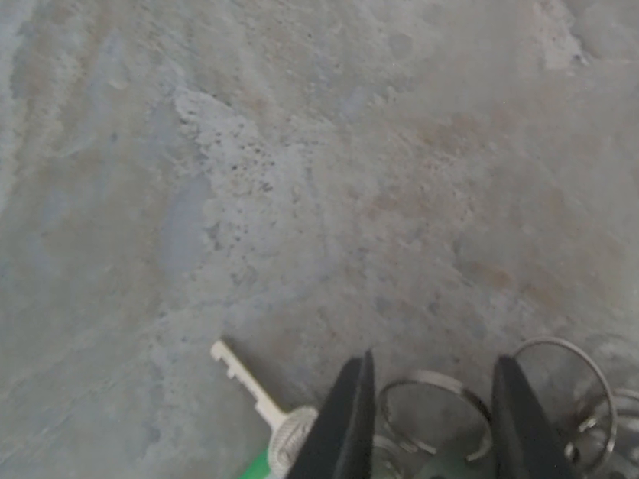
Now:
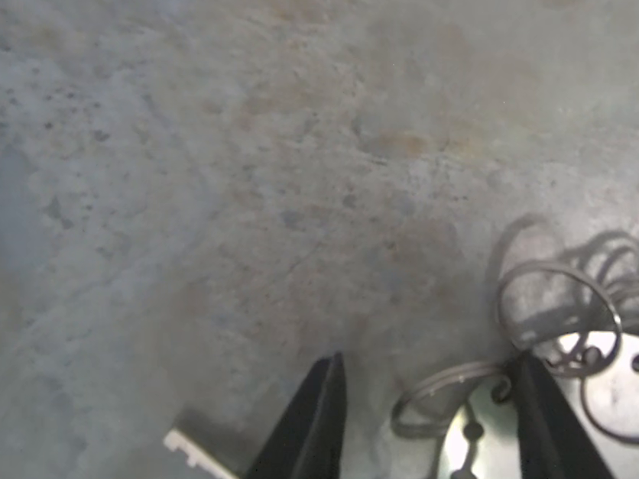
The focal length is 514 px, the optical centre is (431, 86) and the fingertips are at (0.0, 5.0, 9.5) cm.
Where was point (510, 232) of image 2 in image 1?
[562, 389]
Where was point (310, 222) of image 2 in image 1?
[396, 314]
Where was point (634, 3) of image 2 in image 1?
out of view
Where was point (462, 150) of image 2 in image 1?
[539, 298]
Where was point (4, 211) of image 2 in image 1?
[179, 220]
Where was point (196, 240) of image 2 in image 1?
[304, 294]
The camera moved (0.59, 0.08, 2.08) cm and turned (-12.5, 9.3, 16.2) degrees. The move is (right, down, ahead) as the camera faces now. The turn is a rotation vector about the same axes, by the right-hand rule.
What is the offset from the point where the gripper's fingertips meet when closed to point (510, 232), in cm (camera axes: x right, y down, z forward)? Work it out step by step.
Same point in image 1: (562, 389)
Lens distortion: small, but non-square pixels can throw off triangulation
Estimated depth ≈ 9.5 cm
Right of the camera ≈ 1.4 cm
Down from the camera ≈ 2.5 cm
From the fingertips = (right, down, depth) − fingertips = (1.4, 2.5, 9.5) − (0.0, 5.0, 9.5) = (1.4, -2.5, 0.0) cm
If I closed now, would that point be between the fingertips? no
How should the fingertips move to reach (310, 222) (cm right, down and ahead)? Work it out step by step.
Same point in image 1: (396, 314)
Lens distortion: small, but non-square pixels can throw off triangulation
Estimated depth ≈ 9.1 cm
Right of the camera = (x − centre x) × depth ÷ focal length = (310 − 431) × 9.1 ÷ 514 = -2.1 cm
Down from the camera = (y − centre y) × depth ÷ focal length = (222 − 86) × 9.1 ÷ 514 = 2.4 cm
From the fingertips = (right, down, depth) − fingertips = (-2.1, 2.4, 9.1) − (0.0, 5.0, 9.5) = (-2.1, -2.6, -0.4) cm
If I closed now, would that point be between the fingertips? no
